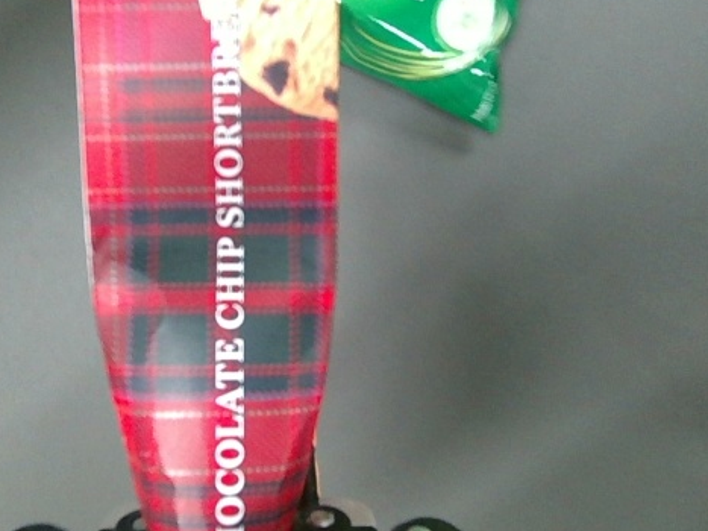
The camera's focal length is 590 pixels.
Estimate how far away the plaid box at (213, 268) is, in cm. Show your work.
Physical span ≈ 3.9 cm
Endpoints: (92, 276), (334, 262)
Span in the image = √((334 - 92)² + (276 - 262)²) = 242 px
Depth = focal length · physical span / span in the image = 590 · 3.9 / 242 = 9.5 cm
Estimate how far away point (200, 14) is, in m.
0.087
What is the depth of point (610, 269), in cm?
41.9
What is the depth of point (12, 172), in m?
0.428
